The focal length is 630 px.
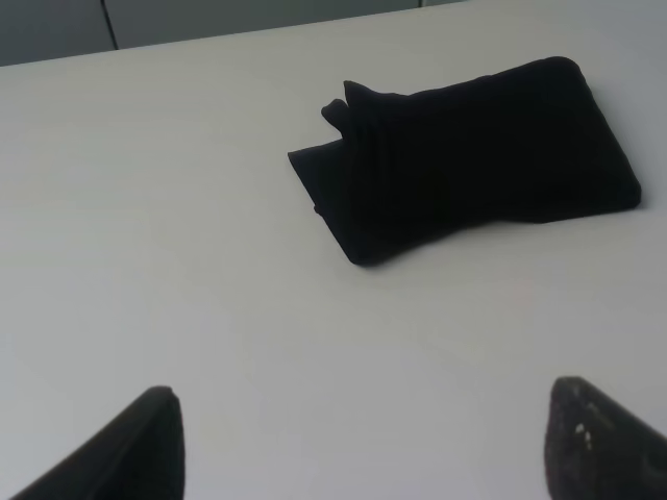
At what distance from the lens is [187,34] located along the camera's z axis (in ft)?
2.553

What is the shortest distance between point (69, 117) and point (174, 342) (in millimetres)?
266

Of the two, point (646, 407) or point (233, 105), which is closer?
point (646, 407)

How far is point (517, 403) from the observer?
16.24 inches

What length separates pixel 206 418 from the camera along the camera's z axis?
40.1cm

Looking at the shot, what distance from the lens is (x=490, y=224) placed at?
0.508 metres

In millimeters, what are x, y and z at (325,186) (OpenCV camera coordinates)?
(-5, -49, 522)

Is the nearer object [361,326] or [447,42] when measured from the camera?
[361,326]

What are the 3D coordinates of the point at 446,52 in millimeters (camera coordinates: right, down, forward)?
(118, -200, 657)

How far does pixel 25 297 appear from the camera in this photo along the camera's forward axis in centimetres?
45.5

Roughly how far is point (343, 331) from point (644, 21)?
1.720ft

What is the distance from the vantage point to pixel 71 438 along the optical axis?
39.1cm

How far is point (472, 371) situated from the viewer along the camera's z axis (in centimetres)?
42.6

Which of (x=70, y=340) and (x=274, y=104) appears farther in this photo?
(x=274, y=104)

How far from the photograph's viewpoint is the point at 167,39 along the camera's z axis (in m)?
0.776

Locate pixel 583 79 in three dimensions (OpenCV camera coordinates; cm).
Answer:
(22.5, -15.0, 57.3)

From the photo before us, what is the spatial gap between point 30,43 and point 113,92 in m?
0.206

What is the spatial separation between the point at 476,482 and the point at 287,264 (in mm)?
201

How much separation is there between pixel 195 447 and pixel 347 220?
0.204 meters

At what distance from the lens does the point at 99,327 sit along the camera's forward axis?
441 millimetres

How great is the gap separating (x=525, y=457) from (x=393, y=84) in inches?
14.66
